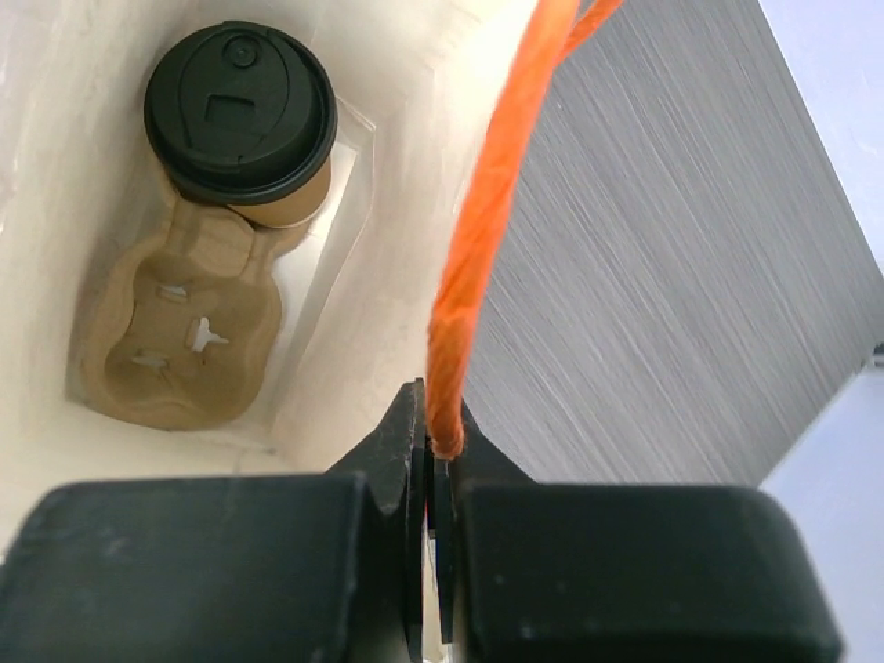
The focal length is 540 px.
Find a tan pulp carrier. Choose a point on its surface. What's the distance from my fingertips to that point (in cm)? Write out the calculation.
Where the fingertips would meet: pixel (433, 396), depth ≈ 14.9 cm
Tan pulp carrier: pixel (173, 339), depth ≈ 29.3 cm
Forward = object depth − fingertip depth = 29.3 − 14.9 = 14.4 cm
Right of the fingertips ≈ -14.5 cm
Down from the fingertips ≈ -1.4 cm
Total distance = √(forward² + right² + down²) = √(14.4² + (-14.5)² + (-1.4)²) = 20.5 cm
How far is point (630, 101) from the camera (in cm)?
47.5
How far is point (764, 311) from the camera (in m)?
0.54
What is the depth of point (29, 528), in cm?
3.3
